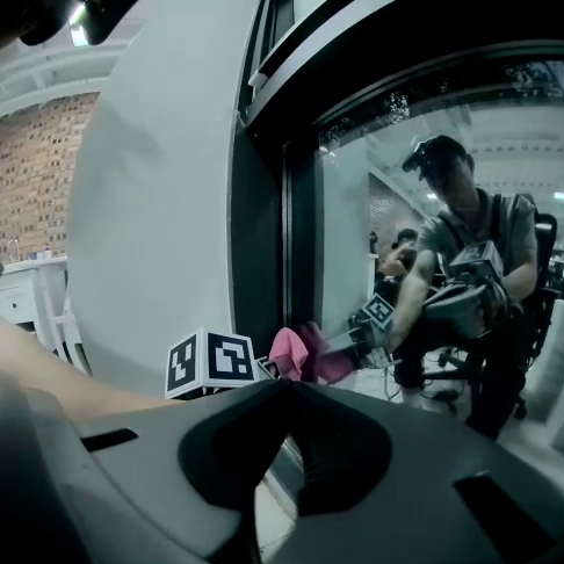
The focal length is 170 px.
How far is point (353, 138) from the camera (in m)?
0.236
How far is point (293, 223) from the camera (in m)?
0.315
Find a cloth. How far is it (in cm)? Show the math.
Location: (288, 352)
Endpoints: (272, 348), (305, 359)
Span in the image = sqrt((305 - 272)**2 + (359 - 348)**2) = 35 px
Real span ~ 6.3 cm
Distance = focal length * real span / span in the image = 170 * 6.3 / 35 = 30.6 cm
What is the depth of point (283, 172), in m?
0.286
